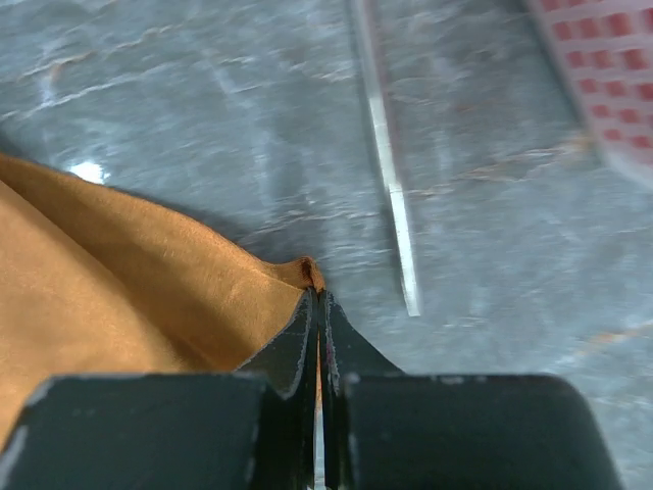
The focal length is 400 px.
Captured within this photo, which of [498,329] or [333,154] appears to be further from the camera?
[498,329]

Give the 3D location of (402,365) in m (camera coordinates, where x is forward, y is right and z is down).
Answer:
(0.176, 0.034, 0.053)

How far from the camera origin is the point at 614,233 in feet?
0.591

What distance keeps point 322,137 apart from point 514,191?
0.084 m

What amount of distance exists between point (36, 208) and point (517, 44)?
0.181 metres

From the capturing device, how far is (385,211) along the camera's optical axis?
15.6 cm

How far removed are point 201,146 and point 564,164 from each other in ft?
0.480

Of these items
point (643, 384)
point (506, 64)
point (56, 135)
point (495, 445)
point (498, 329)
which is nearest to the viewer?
point (495, 445)

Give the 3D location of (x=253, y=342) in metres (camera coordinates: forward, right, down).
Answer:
(0.157, -0.028, 0.038)

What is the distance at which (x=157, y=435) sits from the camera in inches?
1.23

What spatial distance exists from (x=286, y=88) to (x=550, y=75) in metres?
0.104

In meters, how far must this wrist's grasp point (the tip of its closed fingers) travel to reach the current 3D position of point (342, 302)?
0.016

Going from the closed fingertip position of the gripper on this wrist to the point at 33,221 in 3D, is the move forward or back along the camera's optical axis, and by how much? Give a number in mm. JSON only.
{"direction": "back", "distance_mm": 20}

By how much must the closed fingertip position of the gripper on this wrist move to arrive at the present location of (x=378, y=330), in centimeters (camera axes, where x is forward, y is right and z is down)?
(2.0, 2.5, 1.5)

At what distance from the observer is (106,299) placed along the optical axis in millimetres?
140

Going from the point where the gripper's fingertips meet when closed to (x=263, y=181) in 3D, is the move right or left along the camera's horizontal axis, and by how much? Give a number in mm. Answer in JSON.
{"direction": "left", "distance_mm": 20}

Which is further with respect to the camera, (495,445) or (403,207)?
(403,207)

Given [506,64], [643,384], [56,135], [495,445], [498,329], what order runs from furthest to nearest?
[643,384]
[498,329]
[506,64]
[56,135]
[495,445]

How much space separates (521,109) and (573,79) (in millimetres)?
19

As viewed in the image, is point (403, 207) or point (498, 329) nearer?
point (403, 207)

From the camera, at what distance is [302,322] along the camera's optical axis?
4.42 inches

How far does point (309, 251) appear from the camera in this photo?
0.505ft

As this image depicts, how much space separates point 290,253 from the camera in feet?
0.501

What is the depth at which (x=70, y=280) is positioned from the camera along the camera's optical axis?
0.136 m

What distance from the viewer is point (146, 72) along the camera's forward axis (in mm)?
128

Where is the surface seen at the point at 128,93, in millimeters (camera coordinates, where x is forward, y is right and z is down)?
(128, -64, -49)

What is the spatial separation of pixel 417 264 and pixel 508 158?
0.056m
